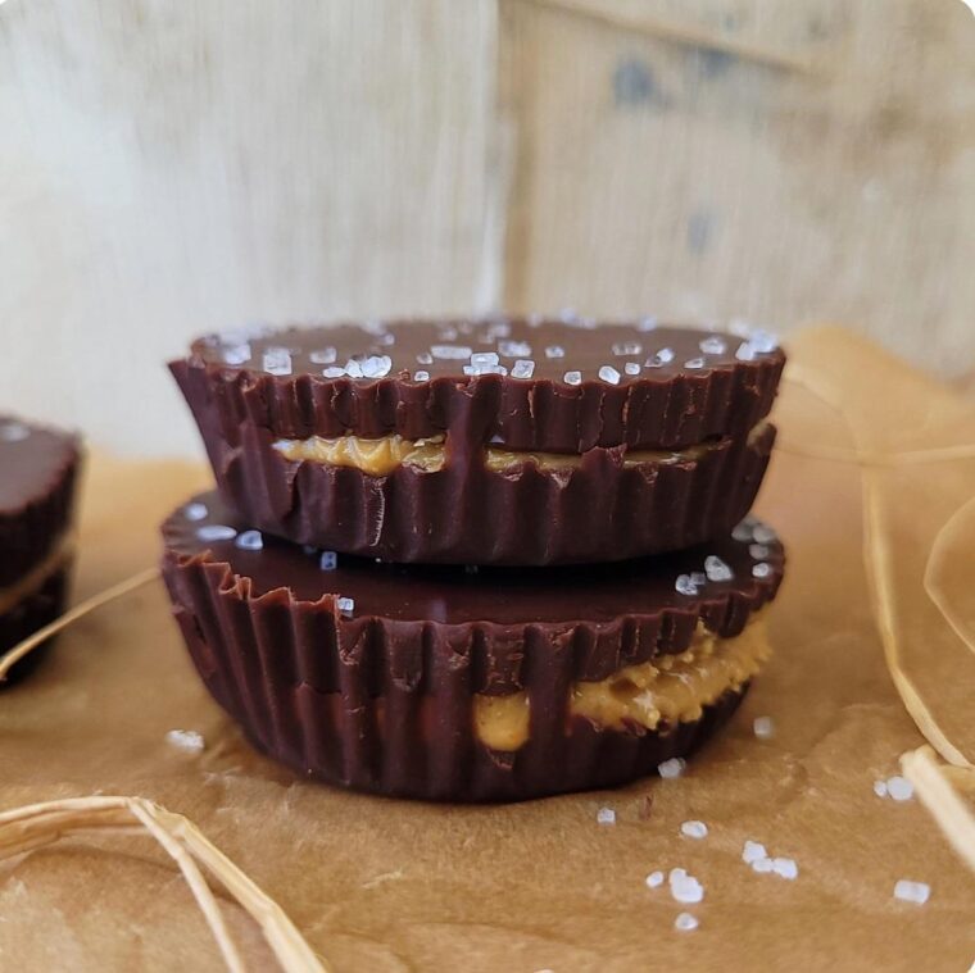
the top chocolate cup @ (x=489, y=437) major axis length (cm): 6.0
the stacked chocolate cup @ (x=476, y=545) span across (cm): 6.4
